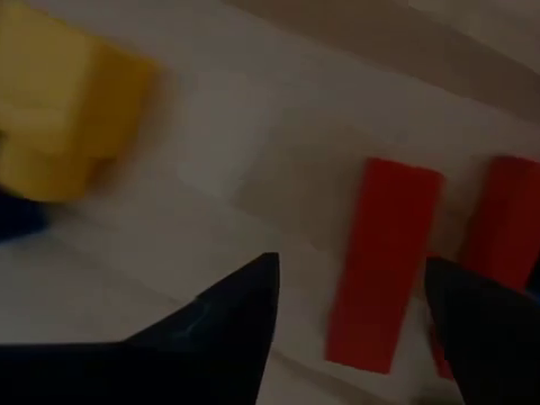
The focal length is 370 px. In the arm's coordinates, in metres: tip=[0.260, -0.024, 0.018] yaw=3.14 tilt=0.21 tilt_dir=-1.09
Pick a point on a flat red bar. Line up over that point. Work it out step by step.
Flat red bar: at (384, 261)
Spot straight below the gripper: (357, 252)
Gap right in the picture ≈ 0.009 m
Gap up in the picture ≈ -0.003 m
Picture right, in the arm's axes = (cos(yaw), sin(yaw)) = (cos(3.14), sin(3.14)) = (-1.000, 0.002)
Picture up, in the arm's axes = (-sin(yaw), cos(yaw)) = (-0.002, -1.000)
Move = gap right * picture right + gap up * picture up = 0.009 * (-1.000, 0.002) + (-0.003) * (-0.002, -1.000) = (-0.009, 0.003) m
New position = tip + move = (0.260, -0.024) + (-0.009, 0.003) = (0.251, -0.021) m
Distance to move = sqrt((-0.009)^2 + 0.003^2) = 0.009 m
Lined up before moving (within 0.02 m)? 0.009 < 0.02, so yes
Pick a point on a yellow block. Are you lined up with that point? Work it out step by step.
Yellow block: at (54, 107)
Spot straight below the gripper: (357, 252)
Gap right in the picture ≈ -0.091 m
Gap up in the picture ≈ 0.046 m
Picture right, in the arm's axes = (cos(yaw), sin(yaw)) = (cos(3.14), sin(3.14)) = (-1.000, 0.002)
Picture up, in the arm's axes = (-sin(yaw), cos(yaw)) = (-0.002, -1.000)
Move = gap right * picture right + gap up * picture up = -0.091 * (-1.000, 0.002) + 0.046 * (-0.002, -1.000) = (0.091, -0.046) m
New position = tip + move = (0.260, -0.024) + (0.091, -0.046) = (0.351, -0.070) m
Distance to move = sqrt(0.091^2 + (-0.046)^2) = 0.102 m
Lined up (within 0.02 m)? 0.102 >= 0.02, so no
